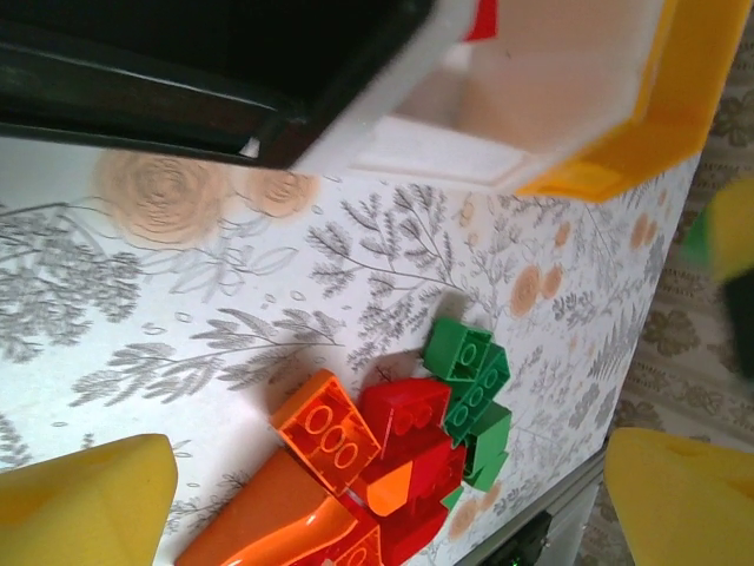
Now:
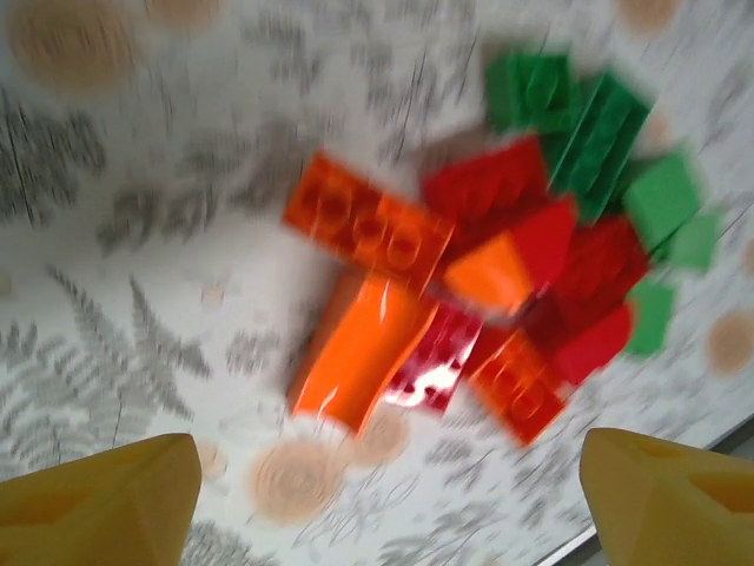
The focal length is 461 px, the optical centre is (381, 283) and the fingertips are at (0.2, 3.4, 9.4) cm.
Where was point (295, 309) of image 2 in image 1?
[225, 481]
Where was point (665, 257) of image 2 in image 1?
[472, 482]
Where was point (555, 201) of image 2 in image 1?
[445, 436]
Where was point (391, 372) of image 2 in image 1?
[290, 560]
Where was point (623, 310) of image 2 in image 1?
[441, 516]
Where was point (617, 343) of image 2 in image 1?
[427, 540]
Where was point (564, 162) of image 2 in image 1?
[459, 405]
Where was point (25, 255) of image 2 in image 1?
out of view
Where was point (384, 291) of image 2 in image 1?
[323, 502]
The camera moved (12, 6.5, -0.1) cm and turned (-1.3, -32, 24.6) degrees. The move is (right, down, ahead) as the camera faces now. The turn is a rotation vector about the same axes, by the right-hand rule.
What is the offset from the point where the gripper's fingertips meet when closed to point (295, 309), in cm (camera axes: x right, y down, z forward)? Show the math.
Match in image 1: (225, 481)
Lens distortion: small
Without the rotation = (225, 481) rotated by (1.3, 32, -24.6) degrees = (579, 464)
Shift in x = 579 − 295 = 284 px
Pixels from centre = 579 − 381 = 198 px
Depth = (focal length × move right − pixels from centre × move ahead) / shift = (461 × 12 − 198 × (-0.1)) / 284 = (5532 − (-19.8)) / 284 = 5551.8 / 284 = 19.5 cm
Right of the camera = (x − centre x) × depth / focal length = (295 − 381) × 19.5 / 461 = -3.6 cm
Down from the camera = (y − centre y) × depth / focal length = (309 − 283) × 19.5 / 461 = 1.1 cm
Offset = (right, down, depth) − fingertips = (-3.6, 1.1, 19.5) − (0.2, 3.4, 9.4) = (-3.8, -2.3, 10.1) cm
If I closed now, would that point be between the fingertips? no
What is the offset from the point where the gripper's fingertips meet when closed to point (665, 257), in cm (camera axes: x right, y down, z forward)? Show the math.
Match in image 1: (472, 482)
Lens distortion: small
Without the rotation = (472, 482) rotated by (1.3, 32, -24.6) degrees = (923, 401)
Shift in x = 923 − 665 = 258 px
Pixels from centre = 923 − 381 = 542 px
Depth = (focal length × move right − pixels from centre × move ahead) / shift = (461 × 12 − 542 × (-0.1)) / 258 = (5532 − (-54.2)) / 258 = 5586.2 / 258 = 21.7 cm
Right of the camera ≈ 13.6 cm
Down from the camera ≈ -1.2 cm
Offset = (right, down, depth) − fingertips = (13.6, -1.2, 21.7) − (0.2, 3.4, 9.4) = (13.4, -4.6, 12.3) cm
If I closed now, would that point be between the fingertips? no
